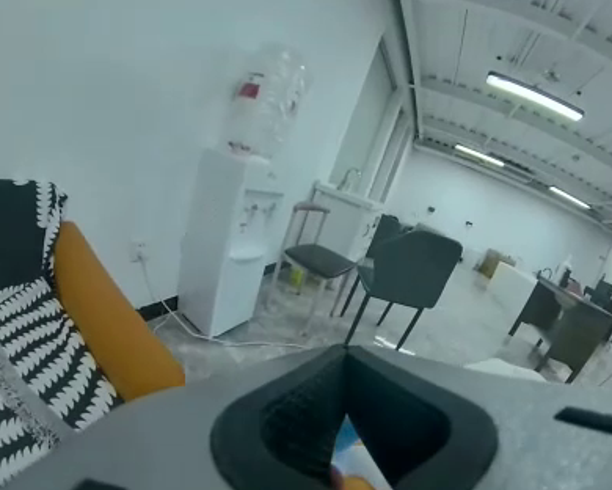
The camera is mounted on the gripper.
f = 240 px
### Straight-line distance, the surface at (534, 127) to the surface at (327, 76)?
Straight line: 3.30 m.

### Can you tell how far the surface at (324, 131) is from the camera?
Roughly 1.65 m from the viewpoint.

### Guess how far the surface at (402, 142) is from the lens.
About 3.86 m from the camera.

